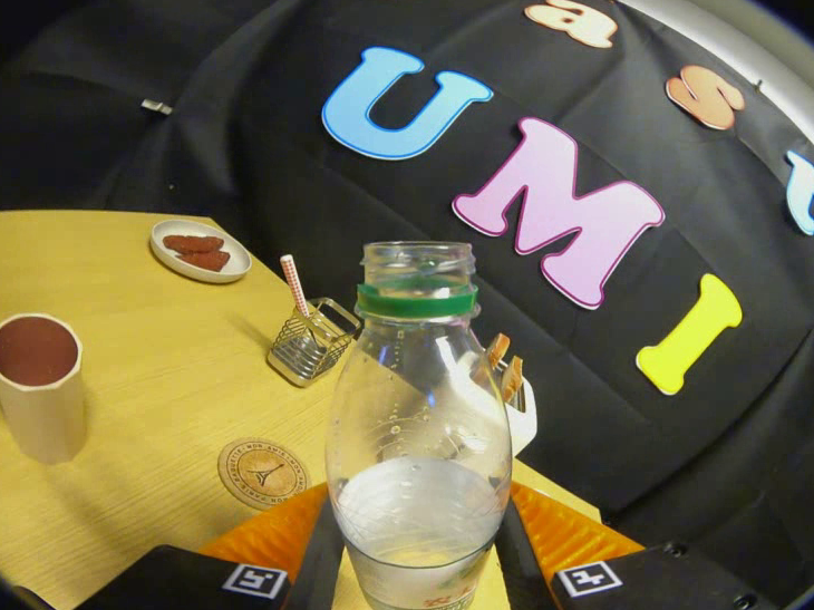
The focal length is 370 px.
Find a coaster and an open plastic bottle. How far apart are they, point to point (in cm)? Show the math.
Coaster: pixel (262, 471), depth: about 30.6 cm
Open plastic bottle: pixel (417, 420), depth: about 9.2 cm
Offset in the image plane: about 19.7 cm
Depth offset = 30.6 - 9.2 = 21.4 cm
Total distance = sqrt(offset in the image plane^2 + depth offset^2) = sqrt(19.7^2 + 21.4^2) = 29.1 cm
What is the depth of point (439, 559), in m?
0.093
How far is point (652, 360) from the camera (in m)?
0.635
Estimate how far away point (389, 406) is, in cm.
9.3
